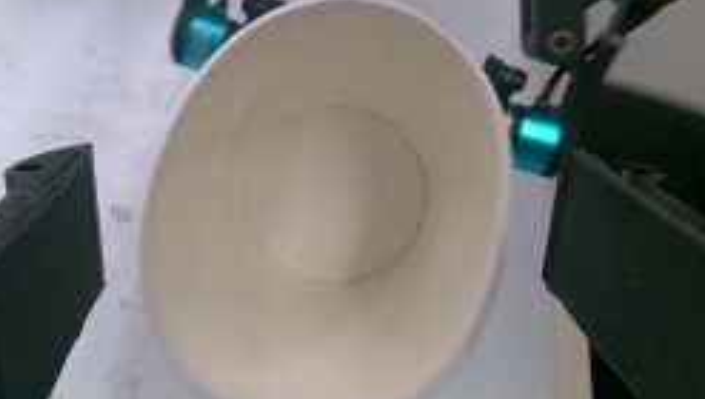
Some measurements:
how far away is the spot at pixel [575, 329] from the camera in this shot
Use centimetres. 23.2 centimetres
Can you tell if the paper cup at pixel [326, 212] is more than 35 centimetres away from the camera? no
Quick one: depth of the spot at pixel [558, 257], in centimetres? 11.3 centimetres
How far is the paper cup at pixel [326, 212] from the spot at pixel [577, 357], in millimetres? 129 millimetres
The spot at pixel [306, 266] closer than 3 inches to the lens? no
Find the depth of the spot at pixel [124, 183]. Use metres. 0.238 metres
